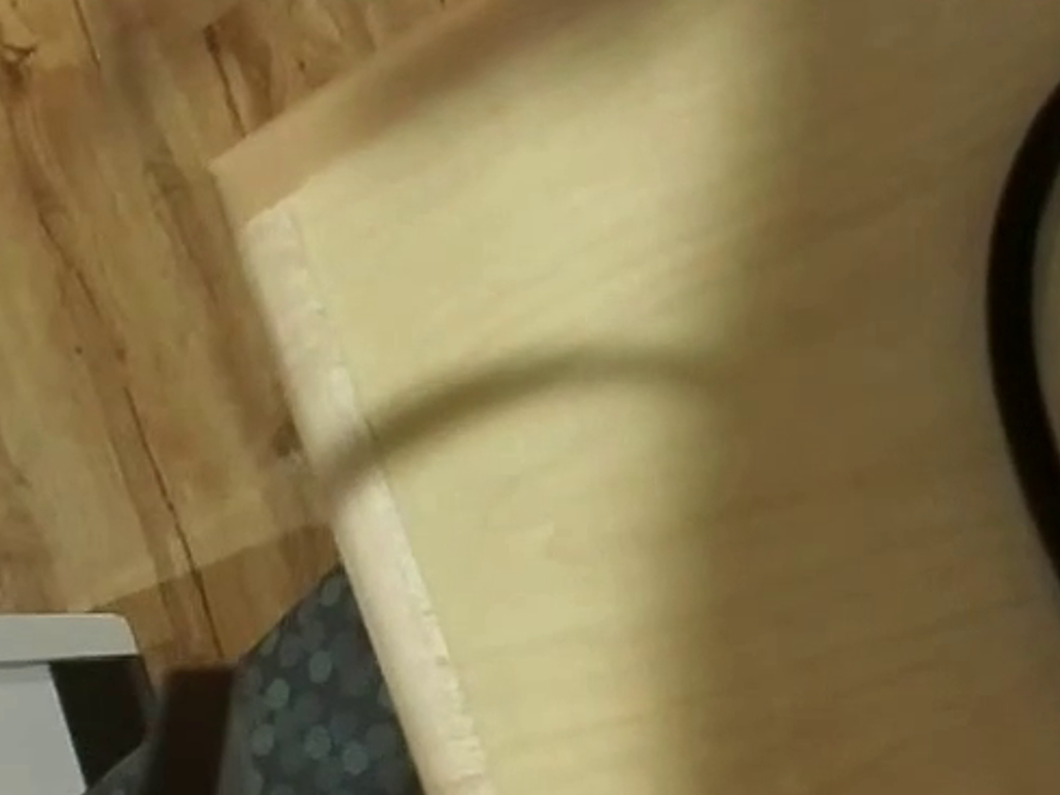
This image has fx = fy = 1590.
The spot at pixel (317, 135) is 0.00 metres above the table.
